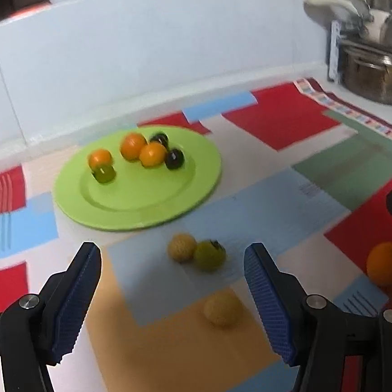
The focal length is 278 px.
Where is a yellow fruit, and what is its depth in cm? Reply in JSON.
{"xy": [181, 247], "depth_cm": 24.1}
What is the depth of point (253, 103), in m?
0.508
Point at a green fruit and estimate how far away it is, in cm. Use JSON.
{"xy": [210, 255], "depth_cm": 22.7}
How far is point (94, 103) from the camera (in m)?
0.434
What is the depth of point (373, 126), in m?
0.411
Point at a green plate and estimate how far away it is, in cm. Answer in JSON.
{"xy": [185, 188], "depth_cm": 32.5}
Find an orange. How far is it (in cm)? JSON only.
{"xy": [386, 263], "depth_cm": 17.4}
